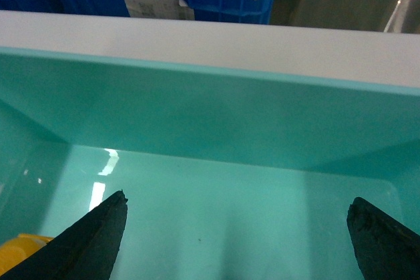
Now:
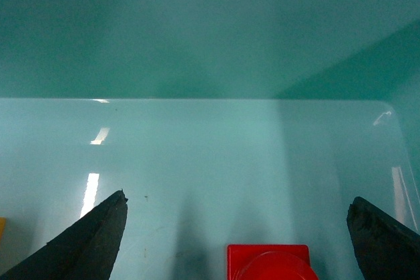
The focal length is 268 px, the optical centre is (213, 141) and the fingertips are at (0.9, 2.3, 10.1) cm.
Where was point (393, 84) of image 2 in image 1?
[396, 171]
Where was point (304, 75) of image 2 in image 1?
[328, 159]
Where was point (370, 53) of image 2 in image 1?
[380, 153]
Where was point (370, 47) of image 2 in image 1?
[380, 150]
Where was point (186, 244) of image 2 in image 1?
out of view
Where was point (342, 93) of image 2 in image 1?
[357, 173]
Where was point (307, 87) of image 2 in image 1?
[330, 166]
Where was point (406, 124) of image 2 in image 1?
[403, 199]
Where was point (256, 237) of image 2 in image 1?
out of view
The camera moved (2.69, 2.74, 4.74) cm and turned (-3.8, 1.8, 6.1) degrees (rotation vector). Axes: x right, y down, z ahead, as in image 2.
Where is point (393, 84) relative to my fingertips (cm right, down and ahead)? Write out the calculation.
Match in image 1: (396, 171)
Lens distortion: small
Corrected for the turn = (396, 171) rotated by (3.8, -1.8, -6.1) degrees = (385, 134)
Disparity in y = 134 - 84 = 50 px
Pixels from centre = 134 - 141 = -7 px
Depth = (focal length · move down - pixels from centre · move ahead) / disparity = (268 · 2.74 - (-7) · 4.74) / 50 = (734.32 - (-33.18)) / 50 = 767.5 / 50 = 15.3 cm
Right of the camera = (x - centre x) · depth / focal length = (393 - 213) · 15.3 / 268 = 10.3 cm
Down from the camera = (y - centre y) · depth / focal length = (84 - 141) · 15.3 / 268 = -3.3 cm
Offset = (right, down, depth) - fingertips = (10.3, -3.3, 15.3) - (0.9, 2.3, 10.1) = (9.4, -5.6, 5.2) cm
Would closing now pinch that exact spot? no
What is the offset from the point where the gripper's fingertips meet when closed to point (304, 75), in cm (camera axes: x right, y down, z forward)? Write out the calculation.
Match in image 1: (328, 159)
Lens distortion: small
Corrected for the turn = (328, 159) rotated by (3.8, -1.8, -6.1) degrees = (318, 129)
Disparity in y = 129 - 75 = 54 px
Pixels from centre = 129 - 141 = -12 px
Depth = (focal length · move down - pixels from centre · move ahead) / disparity = (268 · 2.74 - (-12) · 4.74) / 54 = (734.32 - (-56.88)) / 54 = 791.2 / 54 = 14.7 cm
Right of the camera = (x - centre x) · depth / focal length = (304 - 213) · 14.7 / 268 = 5.0 cm
Down from the camera = (y - centre y) · depth / focal length = (75 - 141) · 14.7 / 268 = -3.6 cm
Offset = (right, down, depth) - fingertips = (5.0, -3.6, 14.7) - (0.9, 2.3, 10.1) = (4.1, -5.9, 4.6) cm
Would closing now pinch that exact spot? no
